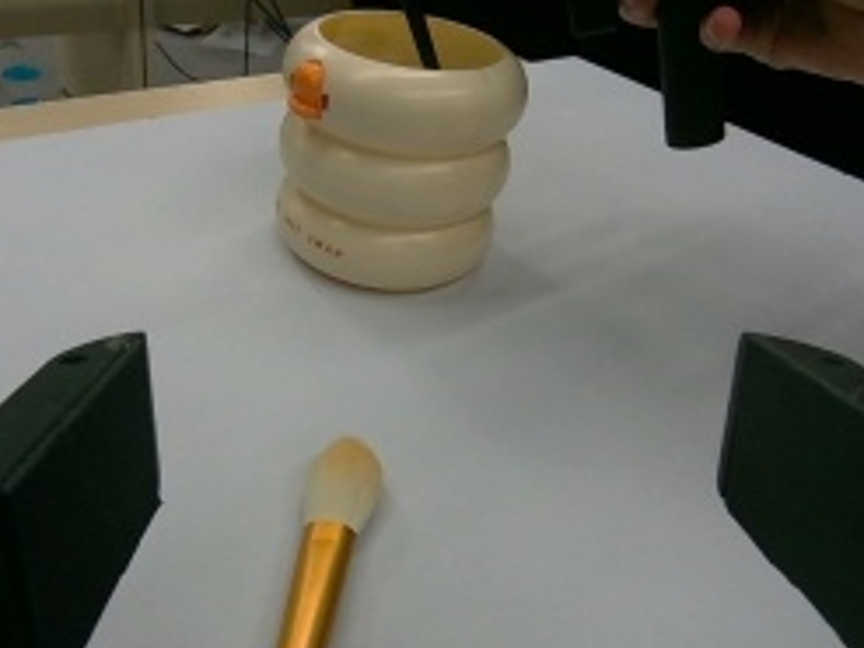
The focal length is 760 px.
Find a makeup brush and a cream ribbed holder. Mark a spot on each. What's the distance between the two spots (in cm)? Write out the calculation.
Makeup brush: pixel (344, 485), depth ≈ 23.4 cm
Cream ribbed holder: pixel (397, 155), depth ≈ 30.1 cm
Gap across the image ≈ 11.7 cm
Depth gap = 30.1 - 23.4 = 6.7 cm
Straight-line distance = √(gap across the image² + depth gap²) = √(11.7² + 6.7²) = 13.5 cm
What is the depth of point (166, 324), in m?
0.31
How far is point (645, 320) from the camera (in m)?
0.36
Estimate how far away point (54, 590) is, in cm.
7.2
